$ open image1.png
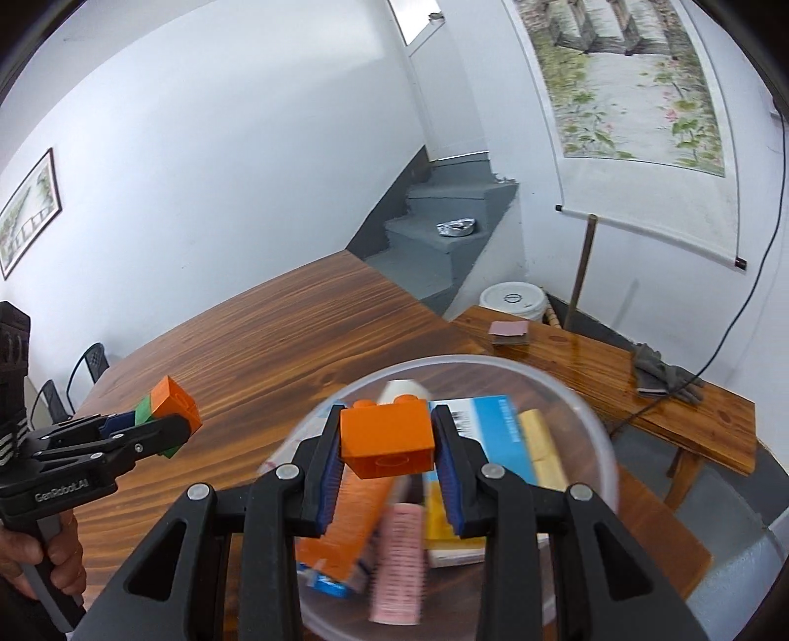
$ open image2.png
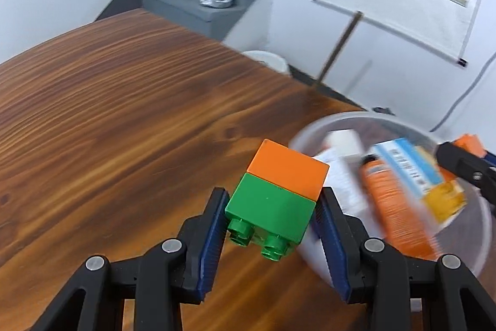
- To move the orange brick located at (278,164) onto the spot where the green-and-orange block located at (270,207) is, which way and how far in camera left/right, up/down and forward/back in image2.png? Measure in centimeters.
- Left: 0.3 cm, down: 1.5 cm, back: 1.1 cm.
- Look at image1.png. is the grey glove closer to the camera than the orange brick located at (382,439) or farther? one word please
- Farther.
